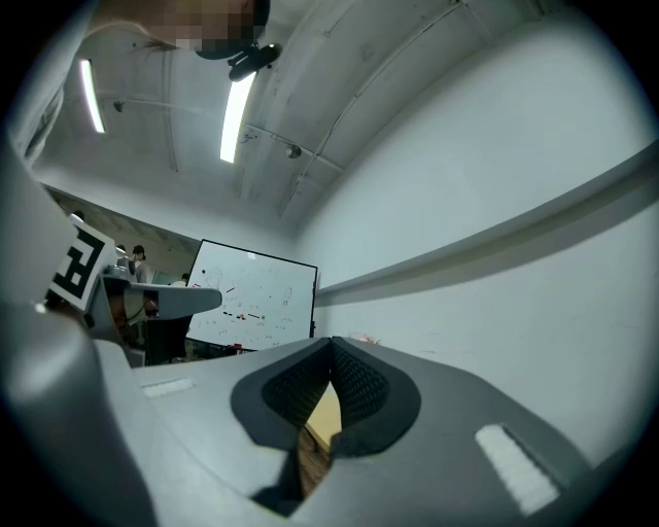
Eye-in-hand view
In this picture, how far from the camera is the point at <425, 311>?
0.76m.
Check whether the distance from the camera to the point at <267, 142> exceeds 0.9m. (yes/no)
Yes.
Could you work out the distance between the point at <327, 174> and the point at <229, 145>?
1.28m.
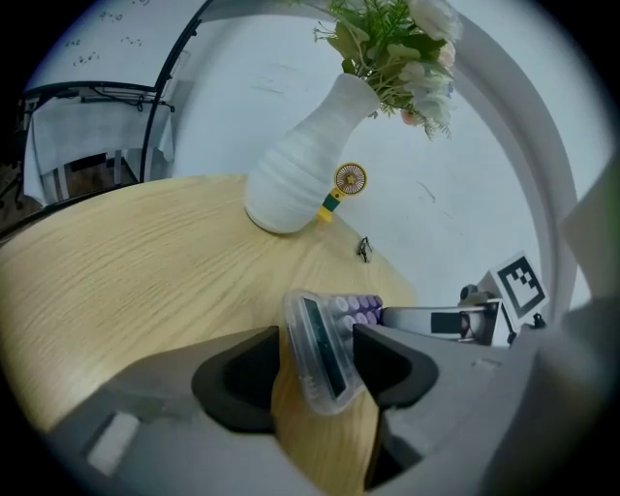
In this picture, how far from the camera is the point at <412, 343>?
0.05m.
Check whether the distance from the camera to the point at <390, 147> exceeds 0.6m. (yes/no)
No.
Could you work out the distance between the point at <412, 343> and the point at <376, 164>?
0.44m.
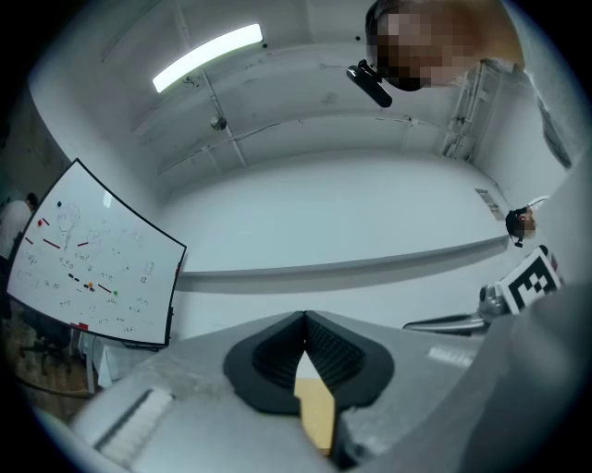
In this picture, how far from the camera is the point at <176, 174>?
1.73m.
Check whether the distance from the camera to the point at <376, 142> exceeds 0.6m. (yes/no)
Yes.
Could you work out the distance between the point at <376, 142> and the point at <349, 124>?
0.45m.
